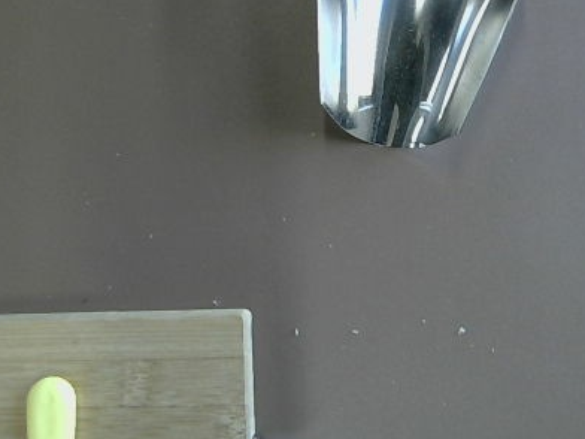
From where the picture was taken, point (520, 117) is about 334 mm away.
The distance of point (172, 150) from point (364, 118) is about 99 mm.
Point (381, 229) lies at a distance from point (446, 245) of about 34 mm.
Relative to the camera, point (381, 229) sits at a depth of 343 mm.
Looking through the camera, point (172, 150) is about 353 mm away.
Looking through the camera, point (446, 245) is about 340 mm away.
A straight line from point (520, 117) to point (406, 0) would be 81 mm long.
